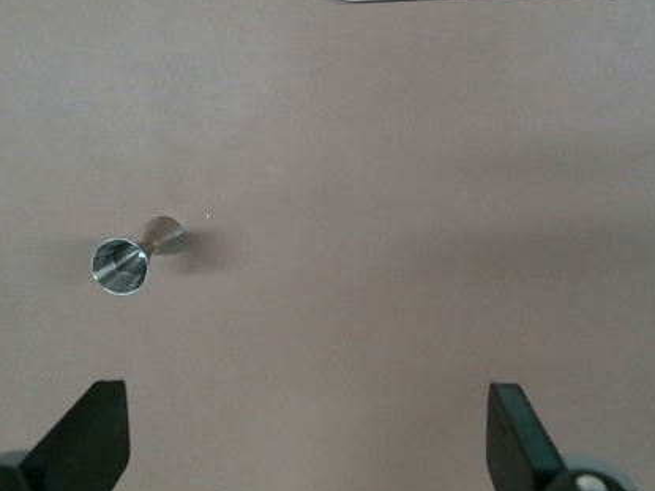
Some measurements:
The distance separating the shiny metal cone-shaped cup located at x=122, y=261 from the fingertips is 38.7 cm.
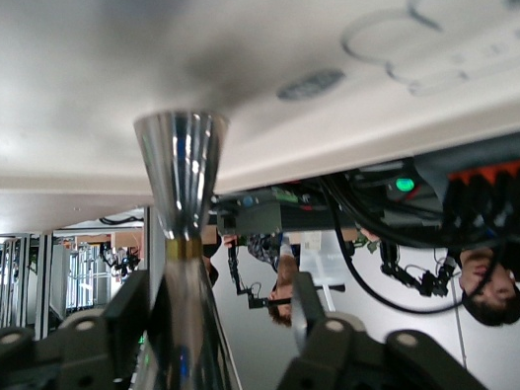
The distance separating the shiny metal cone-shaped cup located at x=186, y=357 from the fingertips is 3.9 cm.
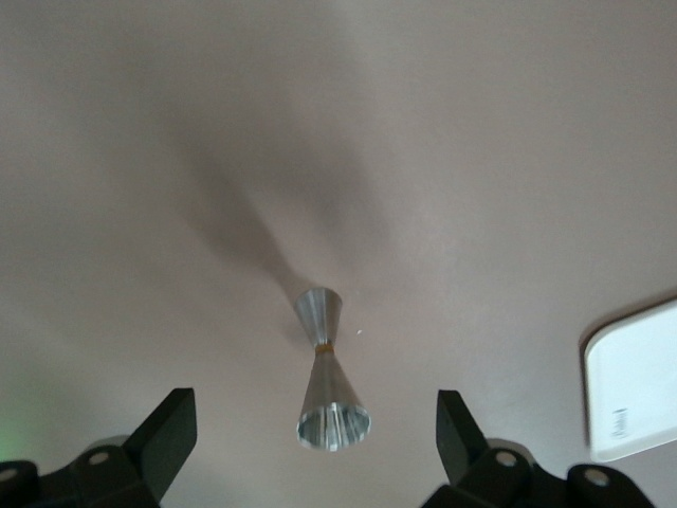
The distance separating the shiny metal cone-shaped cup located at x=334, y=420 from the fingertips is 11.0 cm.
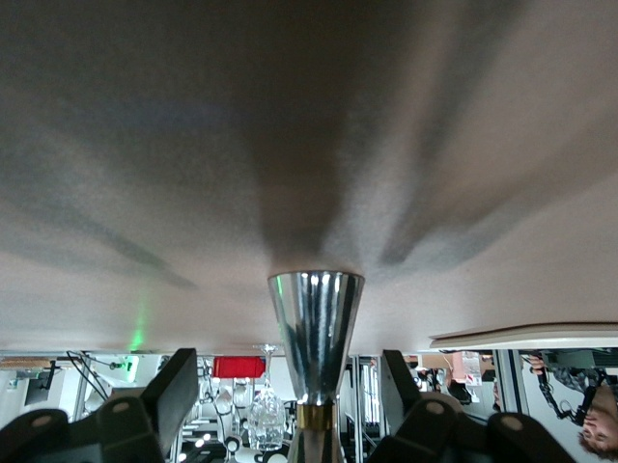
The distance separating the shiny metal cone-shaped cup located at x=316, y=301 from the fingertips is 4.7 cm.
